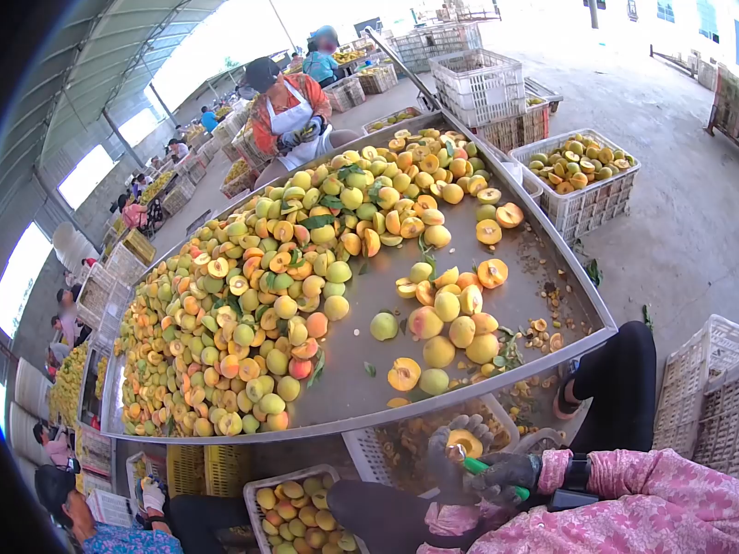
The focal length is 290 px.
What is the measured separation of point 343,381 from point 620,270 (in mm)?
1110

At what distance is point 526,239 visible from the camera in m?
0.604

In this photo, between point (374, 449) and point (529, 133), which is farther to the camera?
point (529, 133)

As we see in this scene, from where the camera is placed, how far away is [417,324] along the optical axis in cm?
52.8

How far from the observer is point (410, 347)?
576 millimetres

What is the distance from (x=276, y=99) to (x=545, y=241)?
1.403 metres

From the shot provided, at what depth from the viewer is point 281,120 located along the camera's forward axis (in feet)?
4.195

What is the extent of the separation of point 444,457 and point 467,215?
23.83 inches

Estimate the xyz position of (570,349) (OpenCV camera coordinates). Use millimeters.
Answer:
(334, 122, 381)

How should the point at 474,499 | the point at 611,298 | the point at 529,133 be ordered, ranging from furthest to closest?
1. the point at 529,133
2. the point at 611,298
3. the point at 474,499

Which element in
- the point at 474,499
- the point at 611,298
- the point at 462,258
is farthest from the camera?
the point at 611,298

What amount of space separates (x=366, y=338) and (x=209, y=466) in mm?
761

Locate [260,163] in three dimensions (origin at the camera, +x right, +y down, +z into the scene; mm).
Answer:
(-826, -827, 1879)

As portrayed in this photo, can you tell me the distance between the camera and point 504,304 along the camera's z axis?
21.49 inches

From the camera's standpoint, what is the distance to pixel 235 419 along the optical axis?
1.866 ft

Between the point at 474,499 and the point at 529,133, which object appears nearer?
the point at 474,499

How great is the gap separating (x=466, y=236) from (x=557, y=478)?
0.579 m

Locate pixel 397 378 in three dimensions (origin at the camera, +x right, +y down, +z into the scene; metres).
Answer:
(0.048, 0.191, 0.509)

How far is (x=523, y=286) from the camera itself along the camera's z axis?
54.6cm

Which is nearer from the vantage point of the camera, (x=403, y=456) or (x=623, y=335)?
(x=623, y=335)

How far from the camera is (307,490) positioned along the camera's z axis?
589 millimetres

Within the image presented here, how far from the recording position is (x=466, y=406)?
0.620 metres

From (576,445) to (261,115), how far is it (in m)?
1.742
